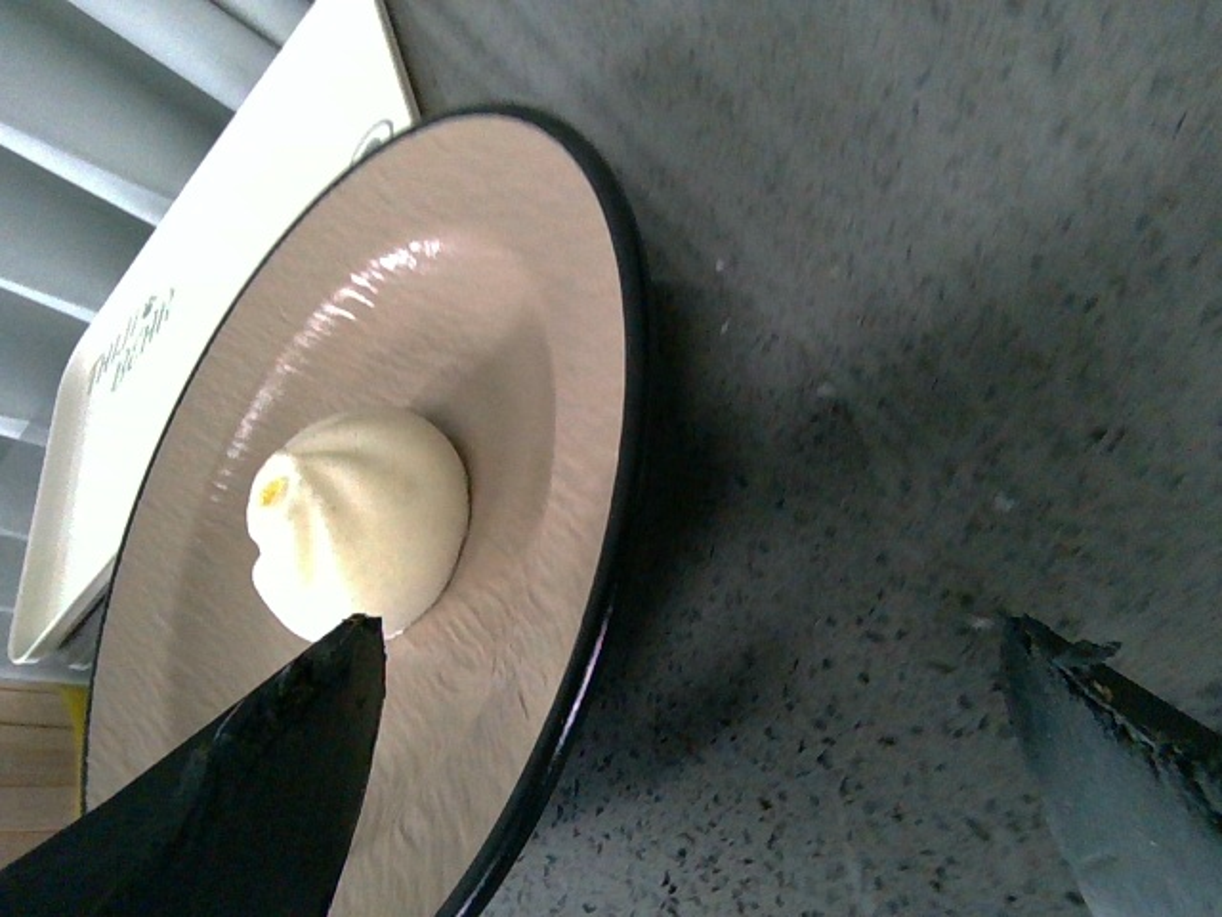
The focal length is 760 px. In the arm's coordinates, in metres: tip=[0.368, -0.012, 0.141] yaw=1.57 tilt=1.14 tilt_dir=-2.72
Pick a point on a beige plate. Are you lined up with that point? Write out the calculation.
Beige plate: at (455, 285)
Going straight down, the gripper lands at: (841, 688)
Gap right in the image ≈ -0.079 m
Gap up in the image ≈ 0.108 m
Image right, in the arm's axes = (cos(yaw), sin(yaw)) = (cos(1.57), sin(1.57)) = (0.001, 1.000)
Image up, in the arm's axes = (-sin(yaw), cos(yaw)) = (-1.000, 0.001)
Move = gap right × image right + gap up × image up = -0.079 × (0.001, 1.000) + 0.108 × (-1.000, 0.001) = (-0.108, -0.079) m
Goal = tip + move = (0.368, -0.012) + (-0.108, -0.079) = (0.260, -0.091) m
Length of the move = √((-0.108)² + (-0.079)²) = 0.134 m
Lined up (within 0.02 m)? 0.134 ≥ 0.02, so no
